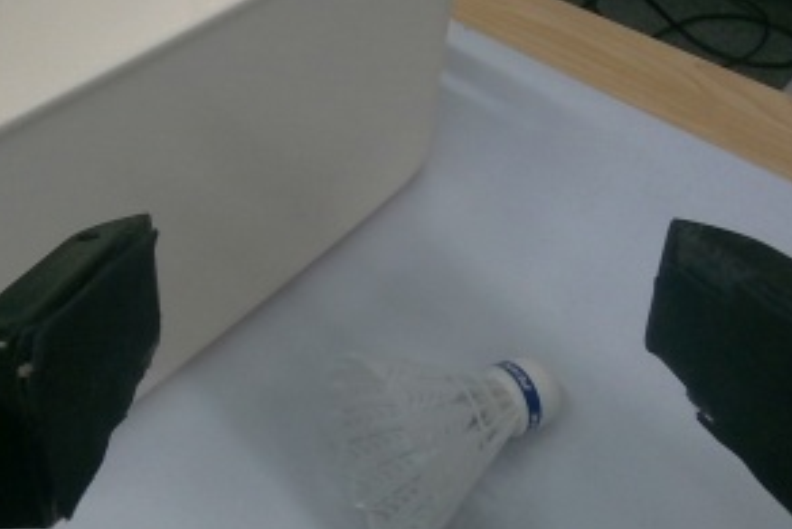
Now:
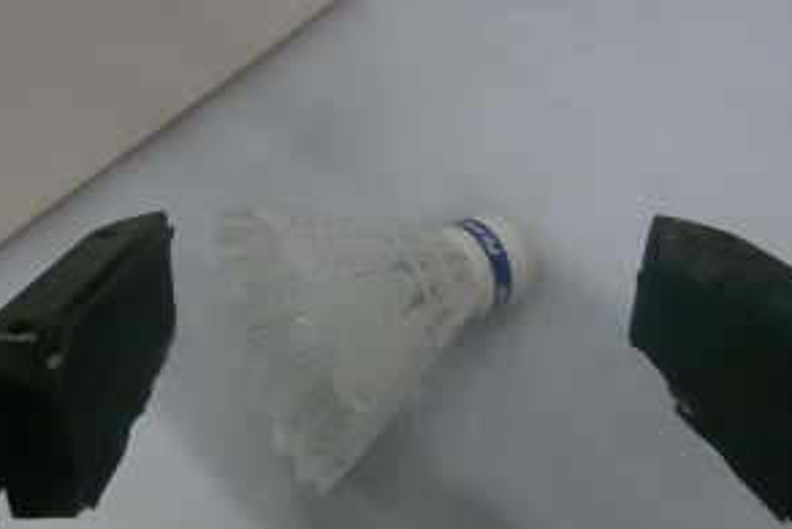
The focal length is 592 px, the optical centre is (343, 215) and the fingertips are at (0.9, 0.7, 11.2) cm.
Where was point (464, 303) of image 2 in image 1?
[507, 425]
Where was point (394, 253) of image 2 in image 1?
[455, 390]
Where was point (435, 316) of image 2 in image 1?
[485, 435]
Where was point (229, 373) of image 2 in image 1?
[332, 476]
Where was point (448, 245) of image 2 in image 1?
[493, 382]
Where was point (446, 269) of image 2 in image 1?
[492, 400]
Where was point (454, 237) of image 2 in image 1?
[497, 376]
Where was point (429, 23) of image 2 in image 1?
[475, 203]
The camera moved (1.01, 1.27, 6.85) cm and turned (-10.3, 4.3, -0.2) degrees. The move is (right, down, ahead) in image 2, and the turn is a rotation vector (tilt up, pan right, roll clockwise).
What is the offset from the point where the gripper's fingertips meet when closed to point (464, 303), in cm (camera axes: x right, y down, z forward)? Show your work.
Match in image 1: (507, 425)
Lens distortion: small, but the parallax is too slight for a reliable depth
Depth by eye ≈ 14.3 cm
Right of the camera = (x − centre x) × depth / focal length = (464 − 343) × 14.3 / 592 = 2.9 cm
Down from the camera = (y − centre y) × depth / focal length = (303 − 215) × 14.3 / 592 = 2.1 cm
From the fingertips = (right, down, depth) − fingertips = (2.9, 2.1, 14.3) − (0.9, 0.7, 11.2) = (2.0, 1.4, 3.1) cm
Between the fingers? no
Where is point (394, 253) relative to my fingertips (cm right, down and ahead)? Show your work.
Match in image 1: (455, 390)
Lens distortion: small
With the camera's turn undone = (455, 390) rotated by (10.3, -4.3, 0.2) degrees = (406, 278)
Disparity in y = 278 − 253 = 25 px
Pixels from centre = 278 − 215 = 63 px
Depth = (focal length × move down − pixels from centre × move ahead) / disparity = (592 × 1.27 − 63 × 6.85) / 25 = (751.84 − 431.55) / 25 = 320.29 / 25 = 12.8 cm
Right of the camera = (x − centre x) × depth / focal length = (394 − 343) × 12.8 / 592 = 1.1 cm
Down from the camera = (y − centre y) × depth / focal length = (253 − 215) × 12.8 / 592 = 0.8 cm
From the fingertips = (right, down, depth) − fingertips = (1.1, 0.8, 12.8) − (0.9, 0.7, 11.2) = (0.2, 0.1, 1.6) cm
Between the fingers? maybe
